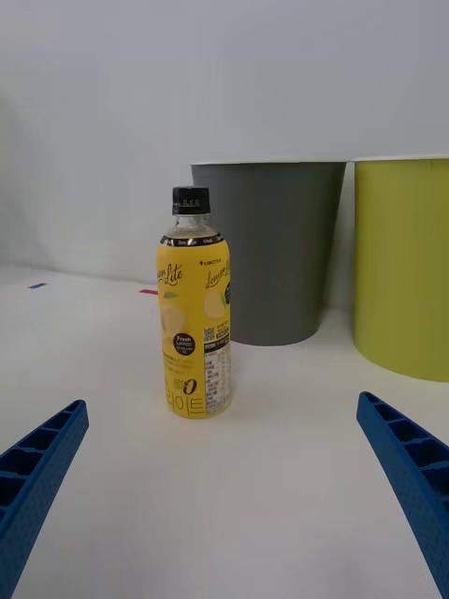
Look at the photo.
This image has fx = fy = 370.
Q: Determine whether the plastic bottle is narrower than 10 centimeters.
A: Yes
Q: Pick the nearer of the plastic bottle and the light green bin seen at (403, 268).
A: The plastic bottle
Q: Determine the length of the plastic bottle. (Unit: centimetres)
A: About 20.5 centimeters
